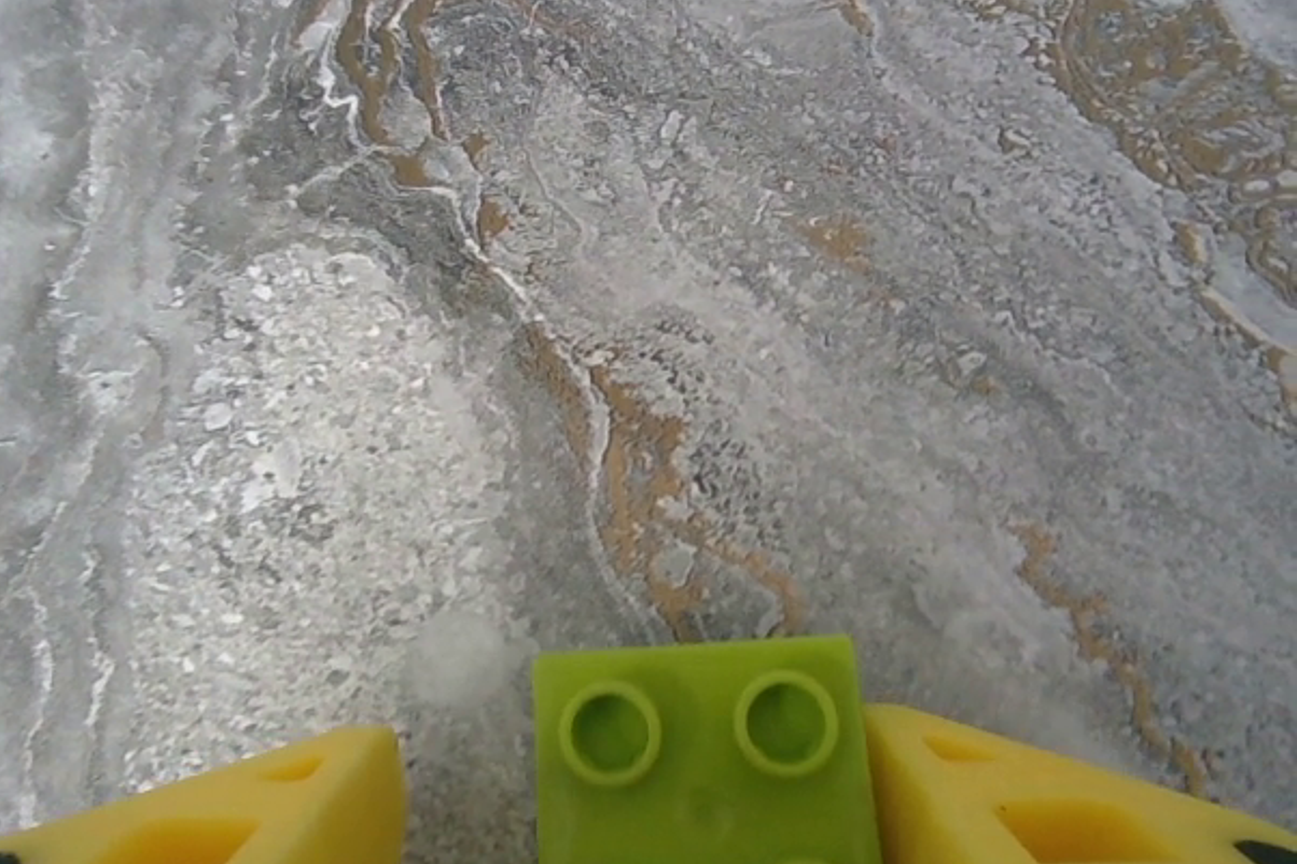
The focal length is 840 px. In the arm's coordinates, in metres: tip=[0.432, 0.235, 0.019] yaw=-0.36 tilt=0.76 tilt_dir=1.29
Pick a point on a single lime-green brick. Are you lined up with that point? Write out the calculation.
Single lime-green brick: pixel (705, 806)
Spot straight below the gripper: (619, 759)
Offset right in the picture ~ 0.009 m
Offset up in the picture ~ -0.003 m
Picture right, in the arm's axes = (cos(yaw), sin(yaw)) = (cos(-0.36), sin(-0.36)) = (0.936, -0.352)
Picture up, in the arm's axes = (-sin(yaw), cos(yaw)) = (0.352, 0.936)
Move = offset right * picture right + offset up * picture up = 0.009 * (0.936, -0.352) + (-0.003) * (0.352, 0.936) = (0.007, -0.006) m
Goal = tip + move = (0.432, 0.235) + (0.007, -0.006) = (0.439, 0.229) m
Distance to move = sqrt(0.007**2 + (-0.006)**2) = 0.009 m
Lined up (within 0.02 m)? 0.009 < 0.02, so yes
